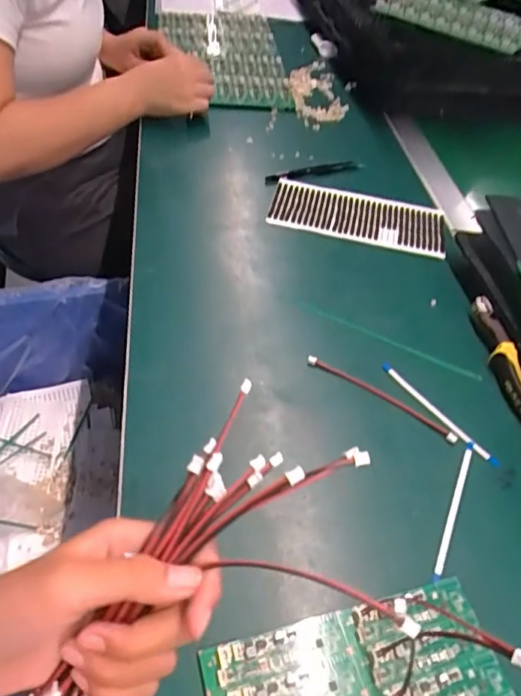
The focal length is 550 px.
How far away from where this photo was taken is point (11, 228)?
77.7 centimetres

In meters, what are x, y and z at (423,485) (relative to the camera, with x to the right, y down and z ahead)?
(0.118, 0.100, 0.395)

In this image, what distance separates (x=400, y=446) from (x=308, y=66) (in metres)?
0.691

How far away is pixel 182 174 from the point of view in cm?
62.8

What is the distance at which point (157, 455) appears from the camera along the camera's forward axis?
0.398m

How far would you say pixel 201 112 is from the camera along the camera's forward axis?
2.202 ft

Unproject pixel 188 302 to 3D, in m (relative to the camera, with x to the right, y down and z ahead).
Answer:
(-0.066, -0.042, 0.504)

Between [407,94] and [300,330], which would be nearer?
[300,330]

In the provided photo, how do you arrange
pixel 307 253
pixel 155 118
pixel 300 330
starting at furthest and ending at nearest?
pixel 155 118 > pixel 307 253 > pixel 300 330

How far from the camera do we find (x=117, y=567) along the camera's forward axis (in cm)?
22.4

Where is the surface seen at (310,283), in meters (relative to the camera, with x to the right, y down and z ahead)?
(0.048, -0.062, 0.525)

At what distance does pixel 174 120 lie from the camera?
65.9 cm

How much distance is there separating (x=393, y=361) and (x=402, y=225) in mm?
204

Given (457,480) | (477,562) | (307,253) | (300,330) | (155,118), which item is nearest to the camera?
(477,562)

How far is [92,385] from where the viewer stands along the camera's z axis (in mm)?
787

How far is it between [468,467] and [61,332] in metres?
0.520

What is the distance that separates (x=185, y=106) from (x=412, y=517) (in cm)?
55.8

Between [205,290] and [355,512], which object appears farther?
[205,290]

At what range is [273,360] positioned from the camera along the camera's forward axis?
0.460 metres

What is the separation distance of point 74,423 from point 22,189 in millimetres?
335

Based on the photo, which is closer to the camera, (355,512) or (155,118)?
(355,512)

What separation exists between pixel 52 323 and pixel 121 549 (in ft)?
1.681

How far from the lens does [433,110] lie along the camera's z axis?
2.519ft
